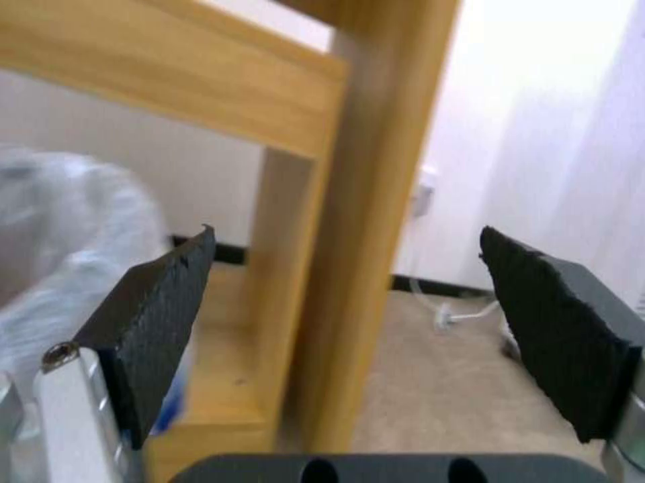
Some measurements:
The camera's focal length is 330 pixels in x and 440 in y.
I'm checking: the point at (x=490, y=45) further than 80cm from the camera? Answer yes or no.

Yes.

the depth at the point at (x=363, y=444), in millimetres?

About 648mm.

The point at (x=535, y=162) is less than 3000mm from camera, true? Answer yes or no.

Yes.

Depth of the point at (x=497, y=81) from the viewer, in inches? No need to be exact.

I'd estimate 46in.

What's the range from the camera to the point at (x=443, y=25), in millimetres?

361mm.

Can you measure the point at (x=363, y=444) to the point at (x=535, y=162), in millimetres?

The distance is about 1166mm.

